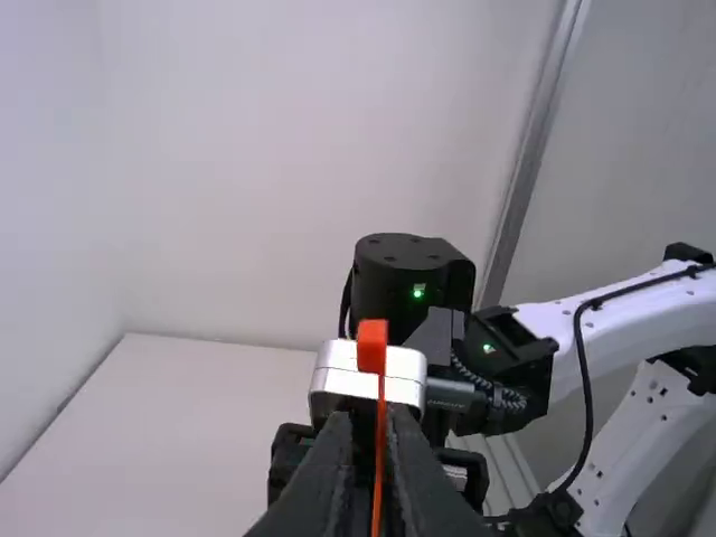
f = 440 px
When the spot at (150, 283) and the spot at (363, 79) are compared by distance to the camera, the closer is the spot at (363, 79).
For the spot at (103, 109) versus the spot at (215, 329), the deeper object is the spot at (215, 329).
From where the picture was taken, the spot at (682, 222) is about 642 millimetres away.
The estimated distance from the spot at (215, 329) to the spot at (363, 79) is 618 millimetres.
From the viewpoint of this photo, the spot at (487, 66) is 805 millimetres away.
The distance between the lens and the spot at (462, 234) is 935 millimetres.
